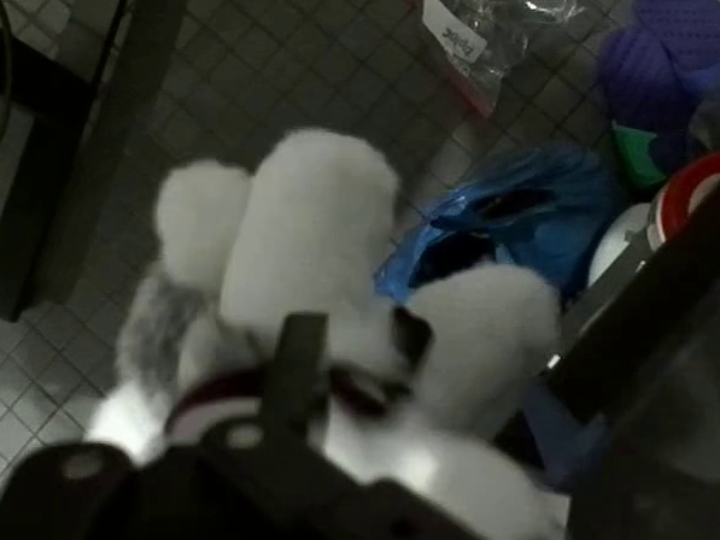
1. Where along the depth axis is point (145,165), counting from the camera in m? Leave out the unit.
1.232
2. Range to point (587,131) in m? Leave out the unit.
1.150
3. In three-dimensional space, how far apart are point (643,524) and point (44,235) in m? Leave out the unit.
1.083
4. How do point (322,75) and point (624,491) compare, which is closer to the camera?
point (624,491)
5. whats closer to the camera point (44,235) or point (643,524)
point (643,524)
